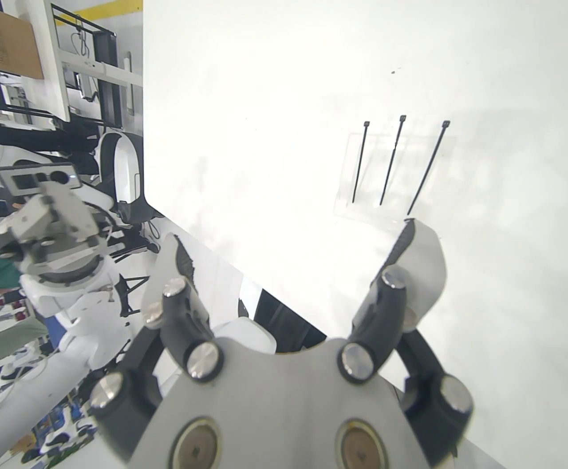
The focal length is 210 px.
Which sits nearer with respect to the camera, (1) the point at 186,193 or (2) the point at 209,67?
(2) the point at 209,67

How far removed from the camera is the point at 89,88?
2.015 m

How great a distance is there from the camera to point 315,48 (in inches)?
9.87

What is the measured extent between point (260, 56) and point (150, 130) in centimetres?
36.7

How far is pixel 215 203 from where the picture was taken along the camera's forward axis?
415 mm

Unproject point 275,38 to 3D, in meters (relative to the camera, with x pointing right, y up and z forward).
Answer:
(-0.017, 0.259, 0.275)

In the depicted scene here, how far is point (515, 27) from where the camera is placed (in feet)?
0.531

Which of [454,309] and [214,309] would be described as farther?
[214,309]

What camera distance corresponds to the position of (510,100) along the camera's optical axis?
0.569 ft

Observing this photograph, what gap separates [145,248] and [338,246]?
8.531ft

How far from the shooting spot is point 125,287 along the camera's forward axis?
197.7 cm

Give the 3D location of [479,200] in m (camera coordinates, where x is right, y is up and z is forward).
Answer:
(0.188, 0.025, 0.197)

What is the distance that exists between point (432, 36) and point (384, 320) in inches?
10.59

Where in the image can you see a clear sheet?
(355, 206)

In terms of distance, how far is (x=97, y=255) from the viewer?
27.1cm

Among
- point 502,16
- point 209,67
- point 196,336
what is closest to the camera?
point 196,336

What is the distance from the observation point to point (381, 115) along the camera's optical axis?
0.228m

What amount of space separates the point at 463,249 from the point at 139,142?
189.7 centimetres
